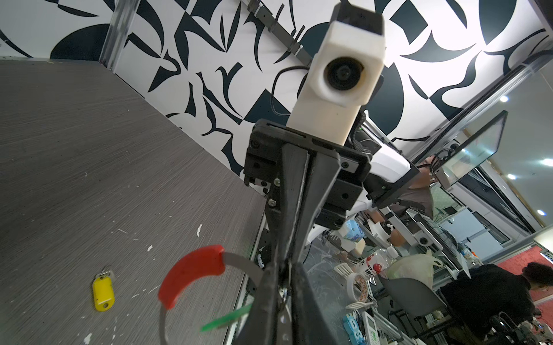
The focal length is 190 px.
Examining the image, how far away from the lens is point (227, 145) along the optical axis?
2.525ft

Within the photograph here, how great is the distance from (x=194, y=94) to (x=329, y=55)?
0.728 metres

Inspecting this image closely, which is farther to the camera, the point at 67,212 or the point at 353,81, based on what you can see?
the point at 67,212

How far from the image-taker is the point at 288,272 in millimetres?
96

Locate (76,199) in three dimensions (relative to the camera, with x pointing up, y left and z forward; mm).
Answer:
(-60, 377, 350)

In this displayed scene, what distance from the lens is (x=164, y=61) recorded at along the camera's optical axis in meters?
0.670

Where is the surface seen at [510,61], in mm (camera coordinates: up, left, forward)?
(287, -673, 570)

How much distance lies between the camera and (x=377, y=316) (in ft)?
2.290

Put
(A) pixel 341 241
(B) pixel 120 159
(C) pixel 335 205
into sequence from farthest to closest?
1. (A) pixel 341 241
2. (B) pixel 120 159
3. (C) pixel 335 205

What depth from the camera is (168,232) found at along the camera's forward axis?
42.3cm

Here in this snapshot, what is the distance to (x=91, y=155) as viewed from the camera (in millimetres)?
419

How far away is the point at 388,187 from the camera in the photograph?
42.6 cm

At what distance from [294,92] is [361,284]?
0.709 meters

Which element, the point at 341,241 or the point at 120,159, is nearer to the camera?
the point at 120,159

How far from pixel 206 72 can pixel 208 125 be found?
0.176 m

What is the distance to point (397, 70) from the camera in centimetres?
60.7

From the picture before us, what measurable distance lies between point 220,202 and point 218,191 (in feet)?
0.139
